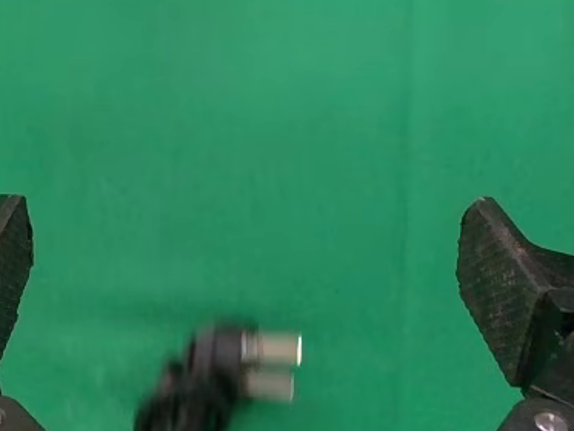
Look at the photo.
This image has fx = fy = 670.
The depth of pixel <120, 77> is 31.4 cm.
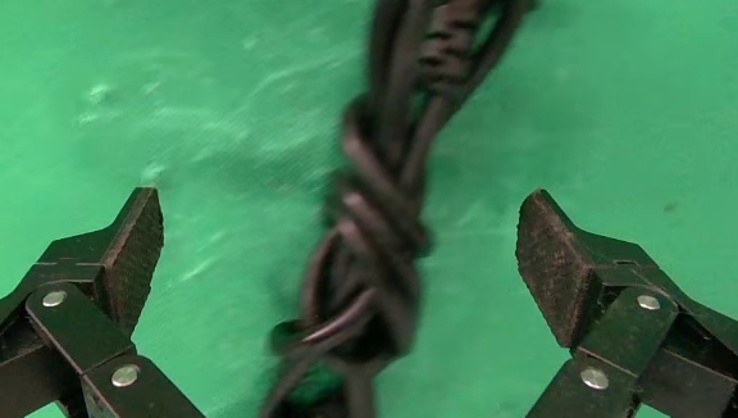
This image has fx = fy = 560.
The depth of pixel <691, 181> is 19.1 cm.
